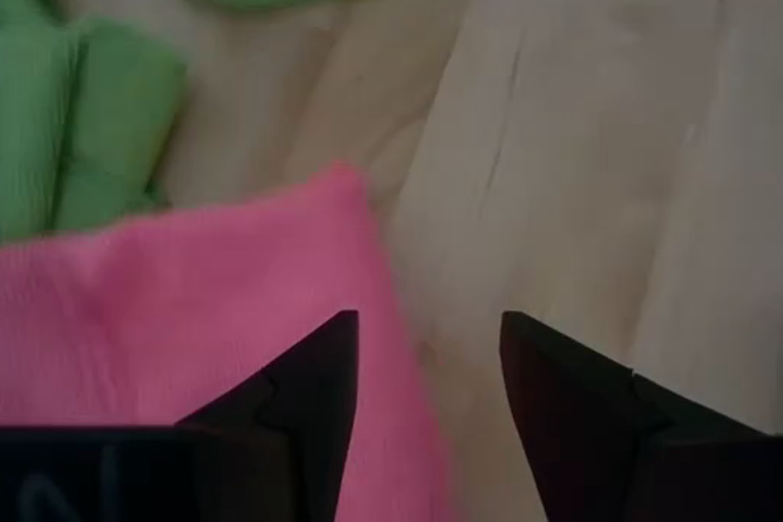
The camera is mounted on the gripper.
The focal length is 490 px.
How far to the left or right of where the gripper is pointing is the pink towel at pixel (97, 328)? Left: 100mm
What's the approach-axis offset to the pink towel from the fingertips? 33mm
